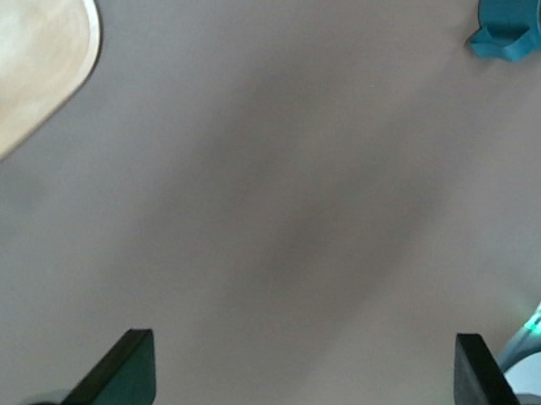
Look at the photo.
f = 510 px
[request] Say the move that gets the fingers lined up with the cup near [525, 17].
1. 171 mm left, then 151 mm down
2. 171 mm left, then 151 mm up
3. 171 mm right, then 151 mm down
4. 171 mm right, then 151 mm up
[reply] 4
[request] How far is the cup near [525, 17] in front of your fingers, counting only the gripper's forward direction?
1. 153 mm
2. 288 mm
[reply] 2
